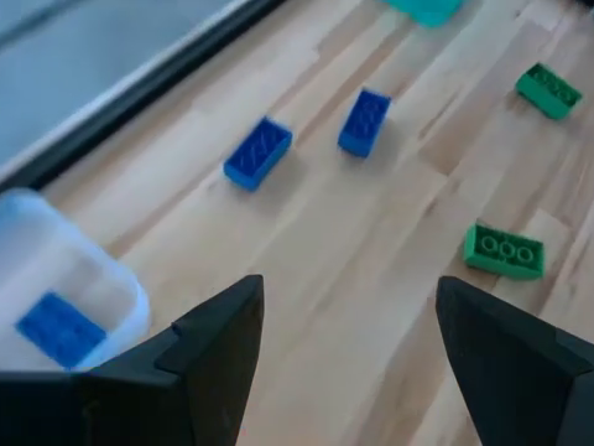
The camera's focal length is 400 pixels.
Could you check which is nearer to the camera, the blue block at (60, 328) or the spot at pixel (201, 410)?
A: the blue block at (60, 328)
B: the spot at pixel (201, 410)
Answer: B
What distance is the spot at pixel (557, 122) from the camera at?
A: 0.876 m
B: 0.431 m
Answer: B
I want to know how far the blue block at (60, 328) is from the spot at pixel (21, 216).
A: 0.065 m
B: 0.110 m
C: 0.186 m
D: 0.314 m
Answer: B
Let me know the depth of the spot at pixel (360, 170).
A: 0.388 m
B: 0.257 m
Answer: A
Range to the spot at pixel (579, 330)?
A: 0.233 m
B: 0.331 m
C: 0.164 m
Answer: B
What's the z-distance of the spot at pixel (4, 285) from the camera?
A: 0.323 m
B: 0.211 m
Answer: A
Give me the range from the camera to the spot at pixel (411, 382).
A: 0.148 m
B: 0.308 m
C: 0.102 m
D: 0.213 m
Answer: B
